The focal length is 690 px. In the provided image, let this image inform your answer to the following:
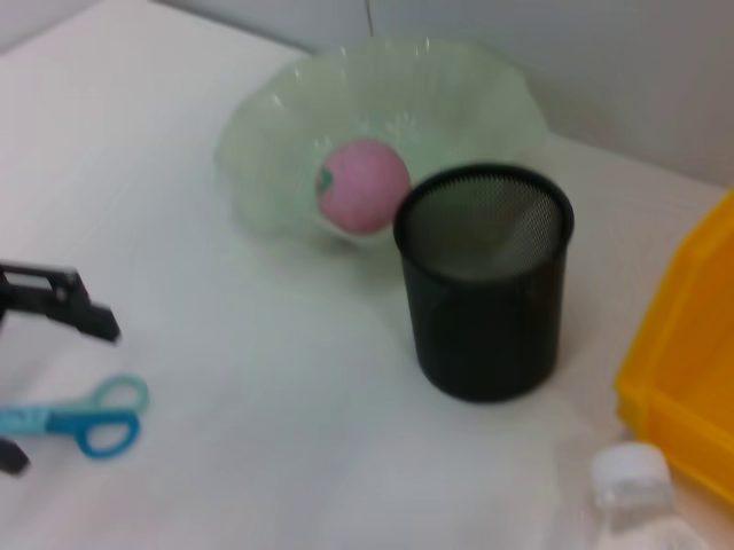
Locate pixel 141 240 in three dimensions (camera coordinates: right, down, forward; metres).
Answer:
(-0.169, -0.026, 0.506)

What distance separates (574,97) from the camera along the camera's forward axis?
48.0 cm

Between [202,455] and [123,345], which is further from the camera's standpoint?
[123,345]

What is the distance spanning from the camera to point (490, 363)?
34.3cm

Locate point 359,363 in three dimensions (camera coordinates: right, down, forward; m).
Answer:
(-0.009, 0.051, 0.402)

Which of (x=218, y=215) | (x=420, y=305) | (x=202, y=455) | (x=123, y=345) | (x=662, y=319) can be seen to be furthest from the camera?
(x=218, y=215)

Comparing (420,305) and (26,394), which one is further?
(26,394)

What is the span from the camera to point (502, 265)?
1.289ft

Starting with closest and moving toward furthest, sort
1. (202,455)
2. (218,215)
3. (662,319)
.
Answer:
(662,319)
(202,455)
(218,215)

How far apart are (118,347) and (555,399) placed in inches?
10.48

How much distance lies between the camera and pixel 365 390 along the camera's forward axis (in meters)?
0.389

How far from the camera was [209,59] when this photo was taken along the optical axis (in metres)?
0.671

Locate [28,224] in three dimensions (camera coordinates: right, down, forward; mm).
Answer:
(-266, -40, 539)

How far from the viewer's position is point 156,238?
50.4 centimetres

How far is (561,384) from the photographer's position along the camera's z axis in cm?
37.3

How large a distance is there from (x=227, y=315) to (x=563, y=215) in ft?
0.744

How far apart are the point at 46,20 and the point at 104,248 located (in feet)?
1.323

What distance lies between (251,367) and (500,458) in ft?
0.506

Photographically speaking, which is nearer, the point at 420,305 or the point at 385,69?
the point at 420,305

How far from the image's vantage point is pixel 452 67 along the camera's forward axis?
0.505 meters

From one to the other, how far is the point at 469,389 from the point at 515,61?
25.2 centimetres

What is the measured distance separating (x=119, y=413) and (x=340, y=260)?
163 millimetres

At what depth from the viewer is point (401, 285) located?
0.437 meters
